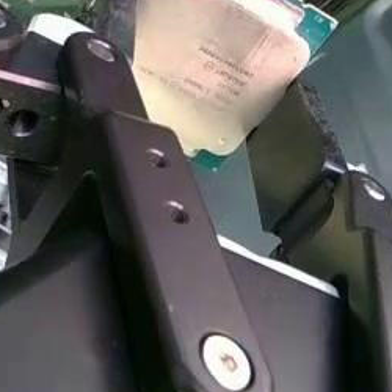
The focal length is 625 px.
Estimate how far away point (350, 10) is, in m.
0.34
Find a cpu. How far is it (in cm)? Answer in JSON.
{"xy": [221, 49], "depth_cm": 14.5}
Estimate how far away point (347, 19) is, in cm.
34.5
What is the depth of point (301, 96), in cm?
14.6
